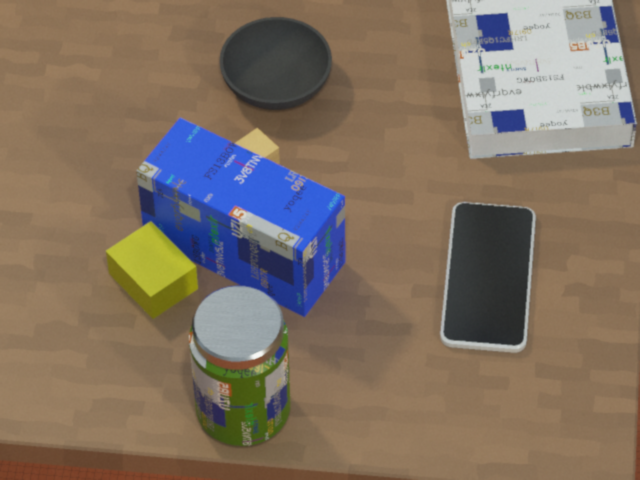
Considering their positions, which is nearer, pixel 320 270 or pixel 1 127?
pixel 320 270

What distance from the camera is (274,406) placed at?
6.318 feet

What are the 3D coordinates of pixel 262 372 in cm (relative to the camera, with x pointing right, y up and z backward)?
(-4.3, -9.8, -187.8)

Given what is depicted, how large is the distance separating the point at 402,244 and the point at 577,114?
0.187 meters

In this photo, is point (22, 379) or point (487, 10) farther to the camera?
point (487, 10)

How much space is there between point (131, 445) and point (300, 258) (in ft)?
0.641

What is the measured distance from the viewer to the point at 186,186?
6.545ft

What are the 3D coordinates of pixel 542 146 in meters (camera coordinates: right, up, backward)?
(0.187, 0.078, -2.121)

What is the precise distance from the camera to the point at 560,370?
1.997 metres

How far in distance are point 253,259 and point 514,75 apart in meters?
0.296

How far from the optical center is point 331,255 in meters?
2.022

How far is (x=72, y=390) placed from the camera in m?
1.991

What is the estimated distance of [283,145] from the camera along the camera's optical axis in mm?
2134

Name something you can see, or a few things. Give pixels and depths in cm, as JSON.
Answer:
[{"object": "phone", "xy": [488, 277], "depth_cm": 204.1}, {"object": "bowl", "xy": [275, 62], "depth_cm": 218.3}]

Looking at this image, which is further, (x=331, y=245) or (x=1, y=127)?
(x=1, y=127)

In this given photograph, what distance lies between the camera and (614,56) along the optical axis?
7.041 feet

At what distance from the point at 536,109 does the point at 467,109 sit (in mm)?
58

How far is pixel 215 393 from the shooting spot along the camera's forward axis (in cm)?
190.0
